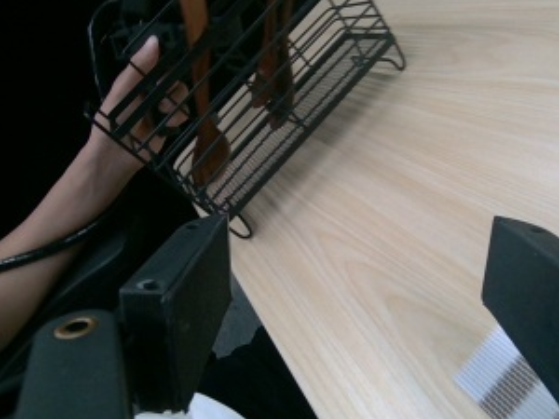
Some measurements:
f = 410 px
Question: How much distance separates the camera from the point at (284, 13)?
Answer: 29.8 centimetres

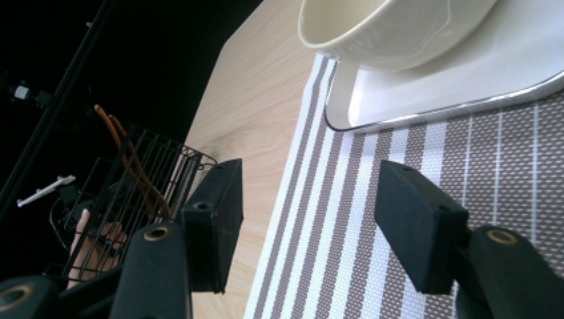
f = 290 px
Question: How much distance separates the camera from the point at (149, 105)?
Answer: 122.0 centimetres

